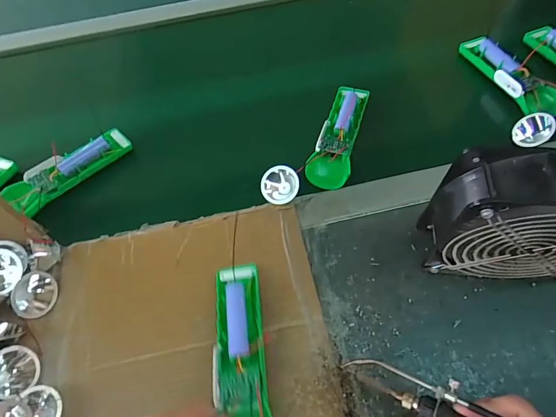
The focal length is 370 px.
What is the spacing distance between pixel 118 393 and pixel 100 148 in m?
0.280

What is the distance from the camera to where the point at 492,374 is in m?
0.332

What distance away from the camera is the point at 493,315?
35.5 centimetres

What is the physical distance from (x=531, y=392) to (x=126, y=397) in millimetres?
366

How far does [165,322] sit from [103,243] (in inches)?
4.46

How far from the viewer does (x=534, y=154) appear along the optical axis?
265 mm

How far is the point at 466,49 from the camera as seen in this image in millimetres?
482

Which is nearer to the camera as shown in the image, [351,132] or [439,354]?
[439,354]

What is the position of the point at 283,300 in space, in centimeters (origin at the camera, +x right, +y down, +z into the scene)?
(0.5, 9.3, 37.2)

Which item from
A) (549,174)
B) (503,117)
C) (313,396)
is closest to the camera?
(549,174)

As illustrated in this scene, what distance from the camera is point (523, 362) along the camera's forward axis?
1.100ft

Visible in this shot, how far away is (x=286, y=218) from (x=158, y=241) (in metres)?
0.147

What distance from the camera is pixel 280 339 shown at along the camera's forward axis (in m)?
0.355

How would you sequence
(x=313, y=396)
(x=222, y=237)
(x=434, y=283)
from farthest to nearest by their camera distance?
(x=222, y=237) > (x=434, y=283) > (x=313, y=396)

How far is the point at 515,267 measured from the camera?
1.104ft

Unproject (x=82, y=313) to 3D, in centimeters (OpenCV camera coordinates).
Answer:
(-20.2, 10.8, 38.1)

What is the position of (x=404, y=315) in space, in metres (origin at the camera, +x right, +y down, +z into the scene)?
(0.125, 0.106, 0.363)

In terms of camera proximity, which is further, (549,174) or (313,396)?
(313,396)

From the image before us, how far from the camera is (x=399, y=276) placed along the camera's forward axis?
1.250ft

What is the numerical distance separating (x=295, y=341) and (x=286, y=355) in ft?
0.048

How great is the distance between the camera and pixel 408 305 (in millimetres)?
367

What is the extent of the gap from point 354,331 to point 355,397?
58mm

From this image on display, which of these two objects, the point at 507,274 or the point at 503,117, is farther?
the point at 503,117
